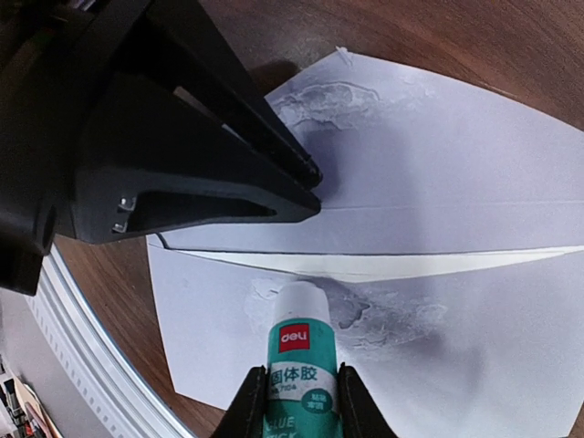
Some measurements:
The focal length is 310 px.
viewer distance to point column 328, row 121	112 millimetres
point column 123, row 410 observed depth	193 millimetres
depth of point column 391, row 325	111 millimetres
point column 347, row 36 depth from viewpoint	106 millimetres
point column 477, row 170 depth value	94 millimetres
point column 526, row 160 depth from viewpoint	87 millimetres
